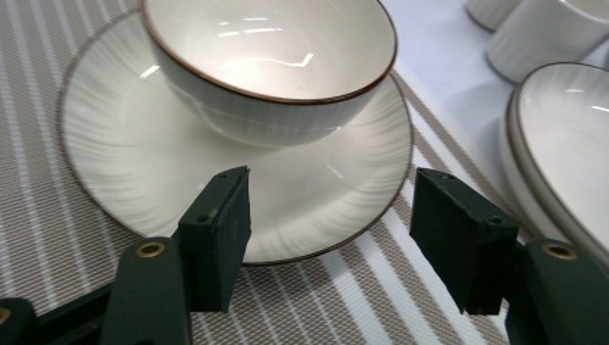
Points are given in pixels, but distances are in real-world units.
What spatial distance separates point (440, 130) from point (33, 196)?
248 mm

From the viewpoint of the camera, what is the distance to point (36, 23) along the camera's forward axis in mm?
200

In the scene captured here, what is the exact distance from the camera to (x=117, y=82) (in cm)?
17.1

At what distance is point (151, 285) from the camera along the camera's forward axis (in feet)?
0.186

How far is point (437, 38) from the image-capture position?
28.8 centimetres

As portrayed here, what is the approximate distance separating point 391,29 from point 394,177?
0.242ft

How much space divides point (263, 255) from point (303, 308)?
1.55 inches

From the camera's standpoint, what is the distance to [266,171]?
0.175 meters

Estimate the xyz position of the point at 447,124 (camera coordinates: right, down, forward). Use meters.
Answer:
(0.108, -0.036, 0.234)

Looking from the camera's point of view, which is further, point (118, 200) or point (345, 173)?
point (345, 173)

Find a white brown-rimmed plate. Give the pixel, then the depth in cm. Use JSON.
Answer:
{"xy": [108, 144], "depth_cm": 15.4}

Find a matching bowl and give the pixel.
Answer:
(273, 51)

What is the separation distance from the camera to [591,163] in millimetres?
231

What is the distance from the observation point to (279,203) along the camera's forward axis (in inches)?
6.52

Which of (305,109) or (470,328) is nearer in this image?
(305,109)

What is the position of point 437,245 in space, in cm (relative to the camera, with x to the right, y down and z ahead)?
(3.6, 2.0, 8.5)

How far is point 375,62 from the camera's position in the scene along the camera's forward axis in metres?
0.153

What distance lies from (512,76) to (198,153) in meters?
0.270

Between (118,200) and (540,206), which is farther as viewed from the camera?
(540,206)
